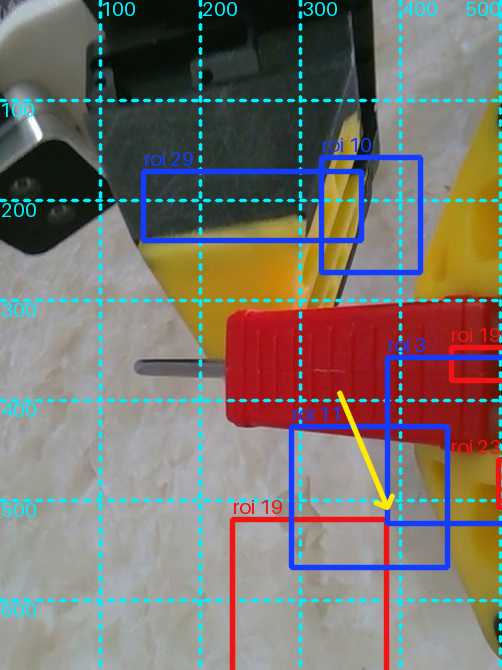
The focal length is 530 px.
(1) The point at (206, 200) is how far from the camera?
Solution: 4.2 inches.
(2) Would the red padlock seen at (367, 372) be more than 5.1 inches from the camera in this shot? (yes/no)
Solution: No.
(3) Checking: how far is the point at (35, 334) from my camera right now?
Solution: 22.6 inches.
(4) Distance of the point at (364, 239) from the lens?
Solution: 15.7 inches.
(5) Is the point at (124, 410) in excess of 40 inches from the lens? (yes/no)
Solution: No.
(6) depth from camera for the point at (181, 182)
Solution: 4.3 inches.
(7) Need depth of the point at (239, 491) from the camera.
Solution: 13.1 inches.
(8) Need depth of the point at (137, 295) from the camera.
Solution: 20.1 inches.
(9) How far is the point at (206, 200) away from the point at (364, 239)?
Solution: 12.2 inches.
